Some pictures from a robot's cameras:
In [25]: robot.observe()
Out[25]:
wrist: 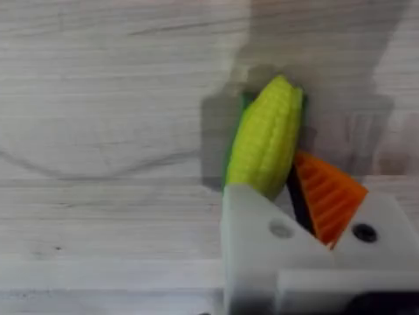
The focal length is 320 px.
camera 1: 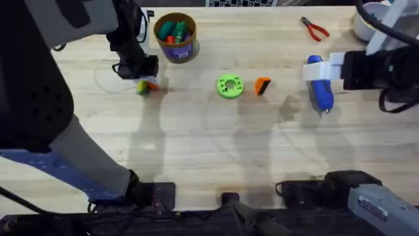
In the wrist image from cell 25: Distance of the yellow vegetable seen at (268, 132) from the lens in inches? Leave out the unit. 7.1
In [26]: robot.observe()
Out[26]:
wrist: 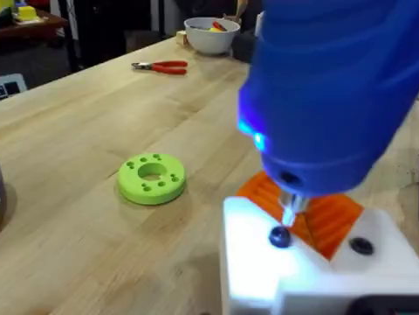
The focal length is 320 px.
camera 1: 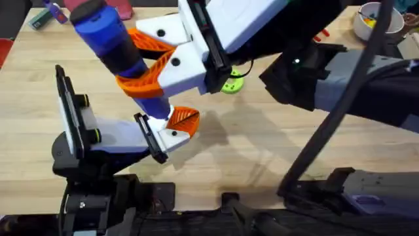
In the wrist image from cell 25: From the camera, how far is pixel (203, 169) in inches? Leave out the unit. 8.2
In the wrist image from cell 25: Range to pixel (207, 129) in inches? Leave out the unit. 7.6
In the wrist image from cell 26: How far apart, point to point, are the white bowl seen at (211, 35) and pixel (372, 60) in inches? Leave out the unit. 31.0
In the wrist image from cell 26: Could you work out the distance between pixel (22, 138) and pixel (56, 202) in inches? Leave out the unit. 6.7
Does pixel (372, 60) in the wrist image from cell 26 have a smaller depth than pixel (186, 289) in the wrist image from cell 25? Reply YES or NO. YES
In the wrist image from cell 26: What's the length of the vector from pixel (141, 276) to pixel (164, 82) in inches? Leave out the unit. 19.1
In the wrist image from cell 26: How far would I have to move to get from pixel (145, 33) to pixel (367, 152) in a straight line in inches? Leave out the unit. 100.9
